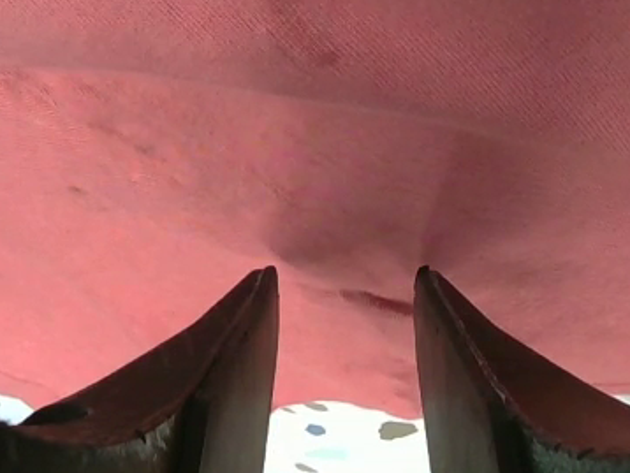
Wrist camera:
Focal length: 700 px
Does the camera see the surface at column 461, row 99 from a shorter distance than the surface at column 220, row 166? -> Yep.
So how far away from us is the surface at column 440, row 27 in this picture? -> About 0.107 meters.
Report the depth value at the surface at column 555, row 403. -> About 0.075 meters.
